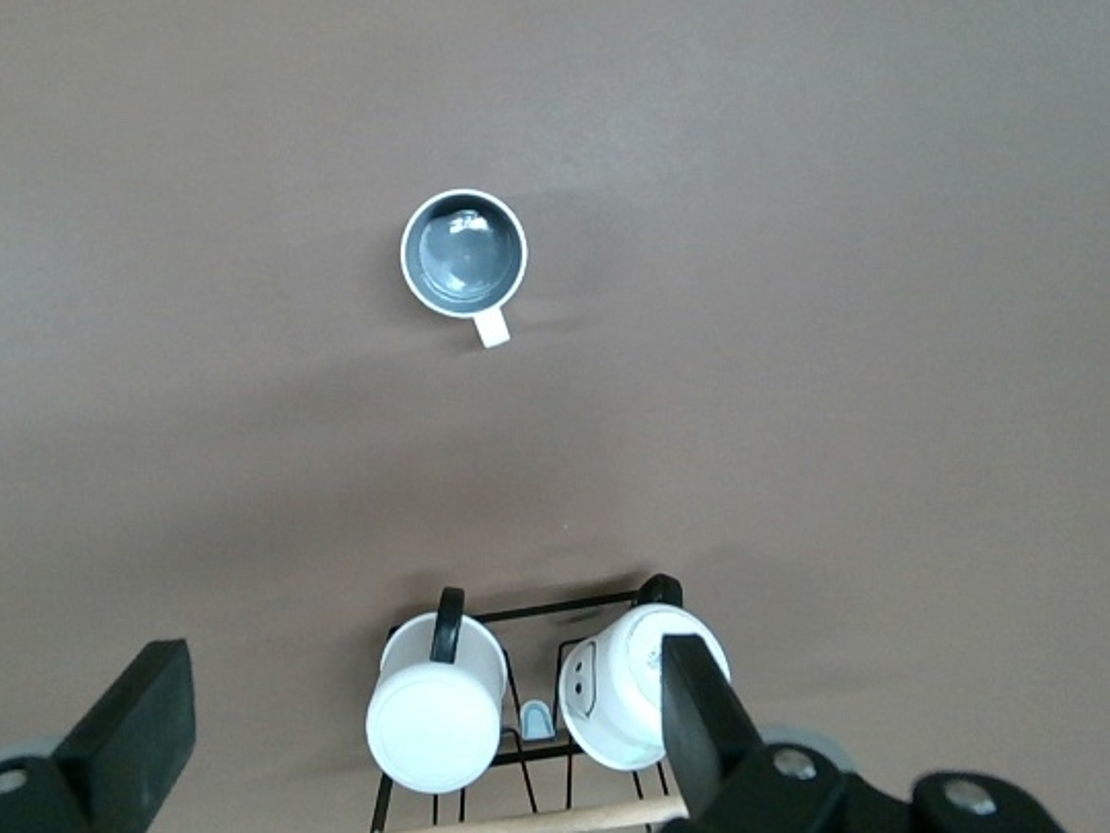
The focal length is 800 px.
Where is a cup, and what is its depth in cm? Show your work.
Location: (463, 243)
Edge pixels: (401, 249), (521, 278)
Apparent span = sqrt((521 - 401)**2 + (278 - 249)**2) = 123 px
True span ~ 8.7 cm
Depth = focal length * true span / apparent span = 800 * 8.7 / 123 = 56.6 cm
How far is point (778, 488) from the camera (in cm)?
63.1
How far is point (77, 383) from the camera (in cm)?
62.8
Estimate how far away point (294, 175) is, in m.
0.60
